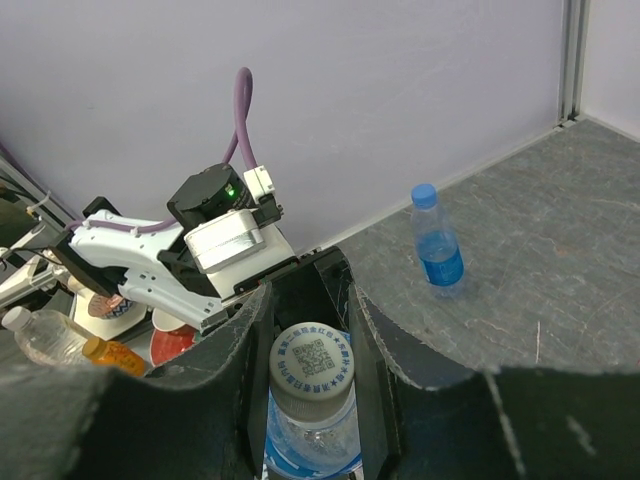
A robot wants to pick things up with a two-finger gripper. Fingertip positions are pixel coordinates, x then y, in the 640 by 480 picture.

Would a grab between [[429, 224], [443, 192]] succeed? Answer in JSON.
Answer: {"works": true}

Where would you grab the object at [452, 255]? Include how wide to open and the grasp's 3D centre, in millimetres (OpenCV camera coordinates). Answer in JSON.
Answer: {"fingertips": [[405, 214], [448, 208]], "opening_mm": 59, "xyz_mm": [148, -40, 535]}

